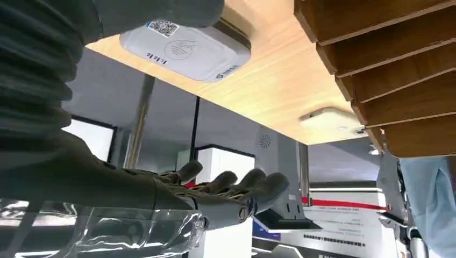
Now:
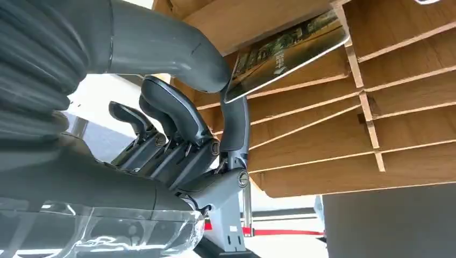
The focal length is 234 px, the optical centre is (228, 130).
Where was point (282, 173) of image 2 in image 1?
[415, 127]
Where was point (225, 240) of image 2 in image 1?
[284, 208]
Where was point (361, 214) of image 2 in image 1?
out of view
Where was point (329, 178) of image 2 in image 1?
out of view
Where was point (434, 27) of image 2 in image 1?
out of view
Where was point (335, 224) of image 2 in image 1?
out of view
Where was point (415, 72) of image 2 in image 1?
out of view
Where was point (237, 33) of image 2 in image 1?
out of view
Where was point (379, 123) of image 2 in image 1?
out of view
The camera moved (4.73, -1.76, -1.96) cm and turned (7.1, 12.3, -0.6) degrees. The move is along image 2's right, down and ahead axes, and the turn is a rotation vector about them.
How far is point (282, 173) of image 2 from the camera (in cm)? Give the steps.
Same point in image 1: (415, 127)
Lens distortion: small
Without the rotation = (415, 127) rotated by (-7.1, -12.3, 0.6) degrees = (344, 156)
Disparity in x = 344 - 282 = 62 px
Pixels from centre = 344 - 228 = 116 px
Depth = (focal length × move right - pixels from centre × move ahead) / disparity = (234 × 4.73 - 116 × (-1.96)) / 62 = (1106.82 - (-227.36)) / 62 = 1334.18 / 62 = 21.5 cm
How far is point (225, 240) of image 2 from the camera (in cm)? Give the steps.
Same point in image 1: (284, 208)
Lens distortion: small
Without the rotation = (284, 208) rotated by (-7.1, -12.3, 0.6) degrees = (233, 239)
Disparity in x = 233 - 225 = 8 px, too small to triangulate
Depth by eye ≈ 124.8 cm
